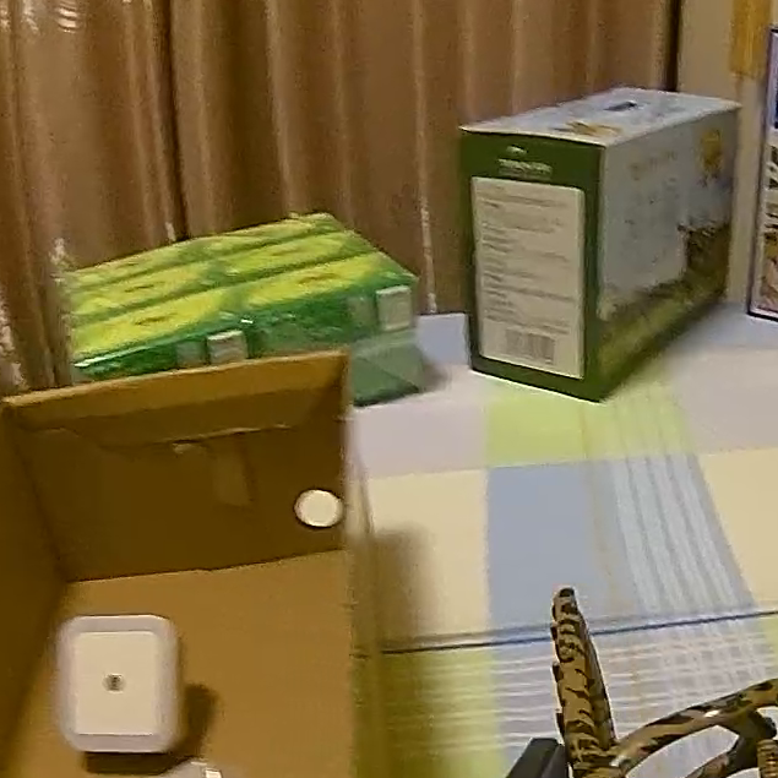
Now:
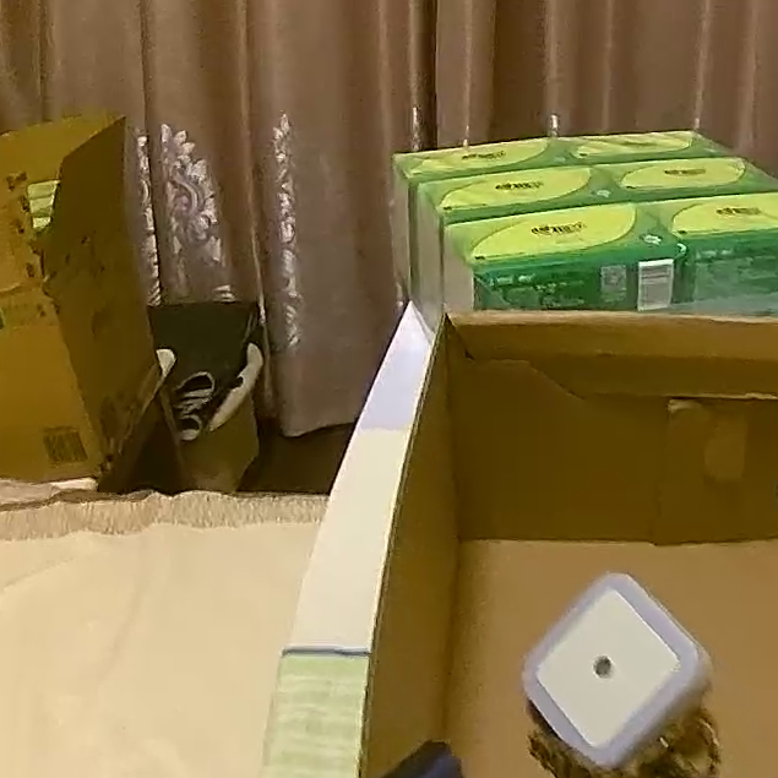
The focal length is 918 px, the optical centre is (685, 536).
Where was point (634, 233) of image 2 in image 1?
[213, 312]
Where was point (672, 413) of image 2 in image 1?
[179, 454]
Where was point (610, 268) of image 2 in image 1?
[185, 345]
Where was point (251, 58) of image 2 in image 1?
[26, 189]
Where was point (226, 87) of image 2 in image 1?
[7, 219]
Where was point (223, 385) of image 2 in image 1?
hidden
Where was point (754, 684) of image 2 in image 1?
[250, 671]
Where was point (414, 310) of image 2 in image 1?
hidden
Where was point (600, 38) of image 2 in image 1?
[330, 132]
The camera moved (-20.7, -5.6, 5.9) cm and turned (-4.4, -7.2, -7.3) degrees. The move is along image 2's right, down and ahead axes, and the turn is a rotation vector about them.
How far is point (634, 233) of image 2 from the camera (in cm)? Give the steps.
Same point in image 1: (213, 312)
Lens distortion: too large to triangulate
Estimated depth: about 54.5 cm
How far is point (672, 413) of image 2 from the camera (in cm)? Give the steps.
Same point in image 1: (179, 454)
Lens distortion: too large to triangulate
Estimated depth: about 41.8 cm
